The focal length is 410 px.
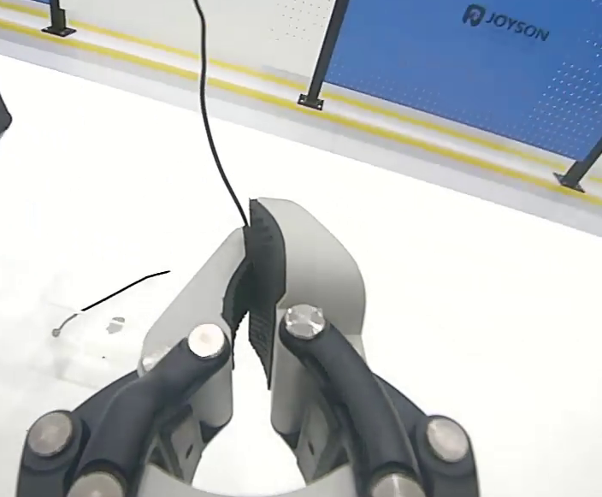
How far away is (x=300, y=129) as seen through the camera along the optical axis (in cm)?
182.1

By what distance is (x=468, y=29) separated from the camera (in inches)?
70.58

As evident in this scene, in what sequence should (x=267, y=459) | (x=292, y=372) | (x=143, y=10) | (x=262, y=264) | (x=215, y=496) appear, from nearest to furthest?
1. (x=215, y=496)
2. (x=292, y=372)
3. (x=262, y=264)
4. (x=267, y=459)
5. (x=143, y=10)

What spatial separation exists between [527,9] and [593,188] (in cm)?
94.5

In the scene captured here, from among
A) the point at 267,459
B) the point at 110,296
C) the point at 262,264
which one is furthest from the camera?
the point at 110,296

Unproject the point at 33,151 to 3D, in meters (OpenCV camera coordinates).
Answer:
(-0.289, -0.096, 0.406)

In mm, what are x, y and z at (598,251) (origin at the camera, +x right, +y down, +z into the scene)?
(373, 9, 557)

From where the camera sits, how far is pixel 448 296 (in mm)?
418

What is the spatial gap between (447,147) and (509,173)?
309 mm

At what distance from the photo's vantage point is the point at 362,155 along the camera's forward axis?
5.913 ft

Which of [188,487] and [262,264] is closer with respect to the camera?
[188,487]

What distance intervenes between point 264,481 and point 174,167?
323 millimetres

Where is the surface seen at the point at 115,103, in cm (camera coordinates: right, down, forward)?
(-25.6, -18.6, 52.3)

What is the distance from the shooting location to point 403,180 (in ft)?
1.844

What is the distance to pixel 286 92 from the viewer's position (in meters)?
2.018

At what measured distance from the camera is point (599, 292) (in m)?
0.490

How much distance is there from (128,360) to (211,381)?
0.228m

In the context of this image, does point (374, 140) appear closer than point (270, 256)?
No

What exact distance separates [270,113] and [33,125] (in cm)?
150.9

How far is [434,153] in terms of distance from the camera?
1.999 meters

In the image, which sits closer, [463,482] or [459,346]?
[463,482]

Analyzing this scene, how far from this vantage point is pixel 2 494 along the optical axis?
0.675 ft

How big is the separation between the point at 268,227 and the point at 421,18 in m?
2.011
